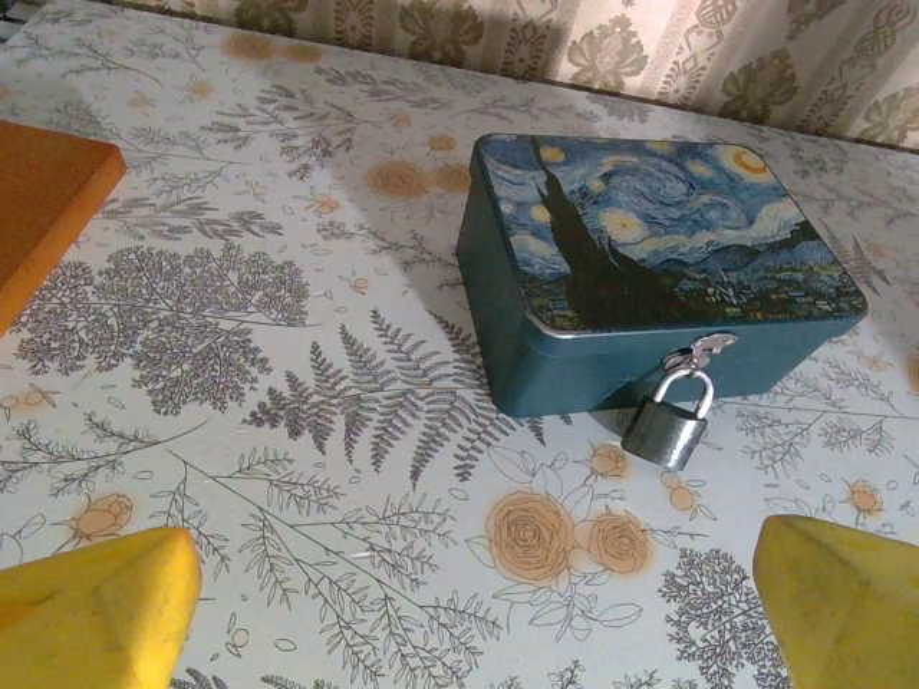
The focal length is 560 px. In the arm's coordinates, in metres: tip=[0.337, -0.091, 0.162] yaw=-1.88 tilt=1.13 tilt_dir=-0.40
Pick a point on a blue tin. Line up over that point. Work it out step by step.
Blue tin: at (575, 345)
Where the gripper would land: (397, 675)
Error right in the image ~ 0.058 m
Error up in the image ~ 0.109 m
Image right, in the arm's axes = (cos(yaw), sin(yaw)) = (cos(-1.88), sin(-1.88)) = (-0.304, -0.953)
Image up, in the arm's axes = (-sin(yaw), cos(yaw)) = (0.953, -0.304)
Move = error right * image right + error up * image up = 0.058 * (-0.304, -0.953) + 0.109 * (0.953, -0.304) = (0.086, -0.088) m
New position = tip + move = (0.337, -0.091) + (0.086, -0.088) = (0.423, -0.179) m
Distance to move = sqrt(0.086**2 + (-0.088)**2) = 0.123 m
Lined up already (within 0.02 m)? 0.123 >= 0.02, so no
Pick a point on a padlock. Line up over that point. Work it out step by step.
Padlock: at (669, 425)
Where the gripper would land: (397, 675)
Error right in the image ~ 0.119 m
Error up in the image ~ 0.102 m
Image right, in the arm's axes = (cos(yaw), sin(yaw)) = (cos(-1.88), sin(-1.88)) = (-0.304, -0.953)
Image up, in the arm's axes = (-sin(yaw), cos(yaw)) = (0.953, -0.304)
Move = error right * image right + error up * image up = 0.119 * (-0.304, -0.953) + 0.102 * (0.953, -0.304) = (0.061, -0.144) m
New position = tip + move = (0.337, -0.091) + (0.061, -0.144) = (0.398, -0.235) m
Distance to move = sqrt(0.061**2 + (-0.144)**2) = 0.156 m
Lined up already (within 0.02 m)? 0.156 >= 0.02, so no
